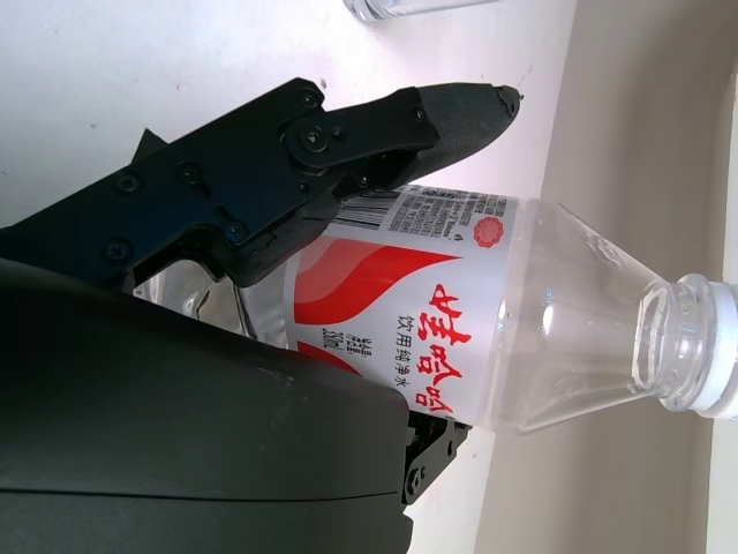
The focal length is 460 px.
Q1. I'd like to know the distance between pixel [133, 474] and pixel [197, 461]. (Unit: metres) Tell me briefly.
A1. Straight-line distance, pixel [133, 474] to pixel [197, 461]: 0.008 m.

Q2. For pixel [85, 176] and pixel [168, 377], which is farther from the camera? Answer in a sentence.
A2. Ranking pixel [85, 176] and pixel [168, 377] by depth, the farther comes out as pixel [85, 176].

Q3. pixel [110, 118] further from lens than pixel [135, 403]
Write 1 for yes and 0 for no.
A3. 1

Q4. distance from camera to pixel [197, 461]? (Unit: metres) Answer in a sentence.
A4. Seen from the camera, pixel [197, 461] lies at a depth of 0.058 m.

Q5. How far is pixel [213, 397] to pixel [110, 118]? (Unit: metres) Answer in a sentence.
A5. Pixel [213, 397] and pixel [110, 118] are 0.117 m apart.

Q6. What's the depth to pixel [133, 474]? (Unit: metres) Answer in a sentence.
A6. The depth of pixel [133, 474] is 0.052 m.

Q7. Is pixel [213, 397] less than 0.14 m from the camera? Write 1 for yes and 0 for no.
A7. 1

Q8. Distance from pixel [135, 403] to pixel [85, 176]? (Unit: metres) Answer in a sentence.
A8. Pixel [135, 403] lies at a distance from pixel [85, 176] of about 0.111 m.

